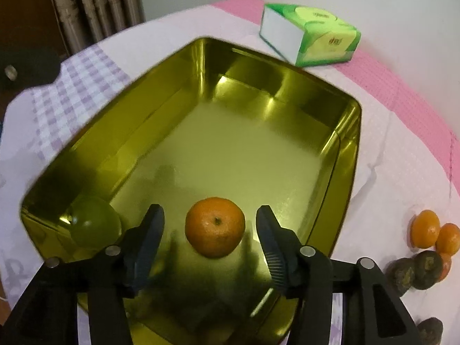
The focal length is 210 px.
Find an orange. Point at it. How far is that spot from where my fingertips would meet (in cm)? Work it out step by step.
Where the fingertips would meet: at (210, 213), depth ≈ 12.9 cm
Orange: at (214, 223), depth ≈ 12.0 cm
Forward = object depth - fingertip depth = 12.0 - 12.9 = -0.9 cm
Right of the fingertips ≈ 0.2 cm
Down from the fingertips ≈ 0.3 cm
Distance = √(forward² + right² + down²) = √((-0.9)² + 0.2² + 0.3²) = 1.0 cm
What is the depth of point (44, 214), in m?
0.12
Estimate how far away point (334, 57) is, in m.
0.25
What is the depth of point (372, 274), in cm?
5.4
